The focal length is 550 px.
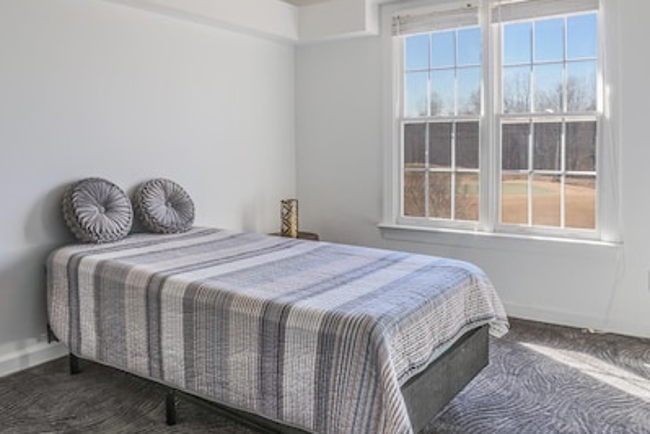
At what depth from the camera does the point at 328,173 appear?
15.0 ft

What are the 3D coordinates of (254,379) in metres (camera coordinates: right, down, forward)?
(-0.25, 0.59, 2.08)

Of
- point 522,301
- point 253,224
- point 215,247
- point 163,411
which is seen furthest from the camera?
point 253,224

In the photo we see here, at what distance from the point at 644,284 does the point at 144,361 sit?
9.38 feet

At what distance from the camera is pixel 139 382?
2890 mm

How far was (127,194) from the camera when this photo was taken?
3506 millimetres

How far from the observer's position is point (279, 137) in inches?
181

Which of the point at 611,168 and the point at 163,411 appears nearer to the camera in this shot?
the point at 163,411

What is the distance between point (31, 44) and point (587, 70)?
10.8 ft

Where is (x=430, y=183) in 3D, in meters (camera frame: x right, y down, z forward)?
(0.81, -0.26, 4.12)

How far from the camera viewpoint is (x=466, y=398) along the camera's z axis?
2.62m

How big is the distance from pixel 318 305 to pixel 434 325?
48cm

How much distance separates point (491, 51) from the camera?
12.1 ft

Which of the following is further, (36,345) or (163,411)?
(36,345)

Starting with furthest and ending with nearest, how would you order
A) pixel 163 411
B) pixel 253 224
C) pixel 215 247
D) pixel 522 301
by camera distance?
1. pixel 253 224
2. pixel 522 301
3. pixel 215 247
4. pixel 163 411

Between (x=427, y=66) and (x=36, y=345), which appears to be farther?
(x=427, y=66)

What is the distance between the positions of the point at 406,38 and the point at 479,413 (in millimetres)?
2784

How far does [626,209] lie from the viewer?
3296mm

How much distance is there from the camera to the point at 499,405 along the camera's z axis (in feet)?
8.32

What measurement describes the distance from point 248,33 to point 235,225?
1480 millimetres

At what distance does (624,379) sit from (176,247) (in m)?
2.44

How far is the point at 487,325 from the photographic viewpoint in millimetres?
2558

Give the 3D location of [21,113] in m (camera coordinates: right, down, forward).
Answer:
(-1.61, -0.56, 2.96)
